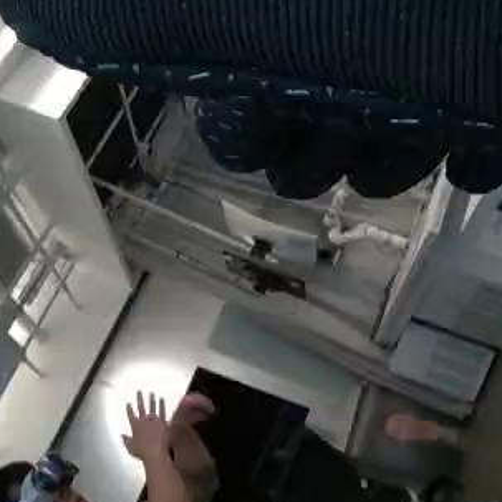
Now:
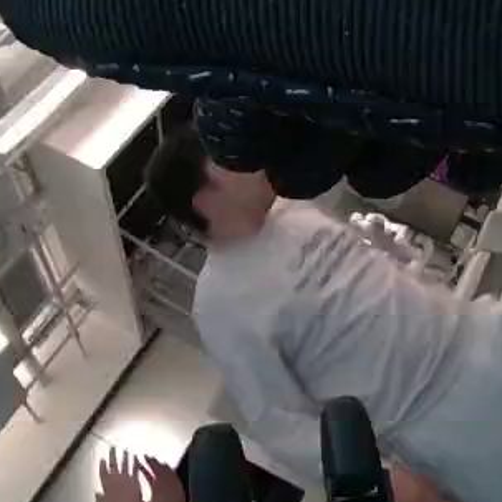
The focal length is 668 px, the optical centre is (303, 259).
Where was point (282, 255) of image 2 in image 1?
moved
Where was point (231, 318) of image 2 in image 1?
moved
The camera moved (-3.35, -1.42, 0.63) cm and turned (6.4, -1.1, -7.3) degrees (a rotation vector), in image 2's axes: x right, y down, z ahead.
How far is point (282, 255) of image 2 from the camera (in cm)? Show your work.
In image 1: it moved, so can't triangulate
Depth by eye ≈ 98.7 cm
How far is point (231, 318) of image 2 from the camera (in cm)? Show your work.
In image 1: it moved, so can't triangulate
Depth by eye ≈ 95.9 cm
